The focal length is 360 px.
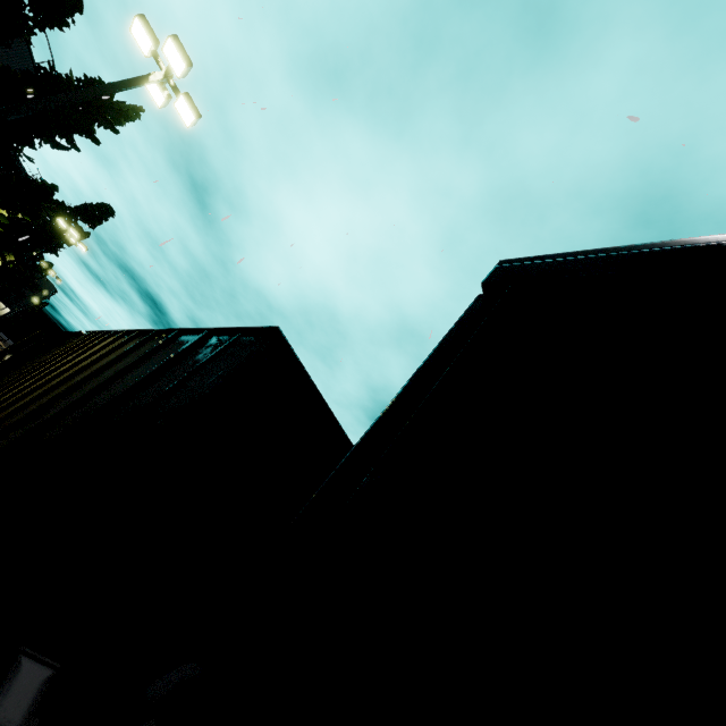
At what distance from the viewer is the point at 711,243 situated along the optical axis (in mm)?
1534

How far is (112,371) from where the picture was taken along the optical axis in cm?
531

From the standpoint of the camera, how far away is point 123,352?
5.78 metres

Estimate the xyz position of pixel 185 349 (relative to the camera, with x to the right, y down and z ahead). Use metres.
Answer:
(-2.07, -0.15, 4.23)

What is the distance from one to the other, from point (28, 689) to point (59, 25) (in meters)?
20.6

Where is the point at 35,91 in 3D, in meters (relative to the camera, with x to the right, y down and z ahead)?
(-14.73, -12.23, 16.34)

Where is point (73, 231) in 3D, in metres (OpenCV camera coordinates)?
(-20.37, -9.21, 25.52)

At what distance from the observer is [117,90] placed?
9258 millimetres

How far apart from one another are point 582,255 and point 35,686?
156 inches

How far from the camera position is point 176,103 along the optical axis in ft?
34.3

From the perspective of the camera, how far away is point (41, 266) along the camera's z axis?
64.8 meters

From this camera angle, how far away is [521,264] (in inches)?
81.8

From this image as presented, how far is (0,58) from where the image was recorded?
67.6ft

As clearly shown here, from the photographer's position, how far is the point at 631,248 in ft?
5.74
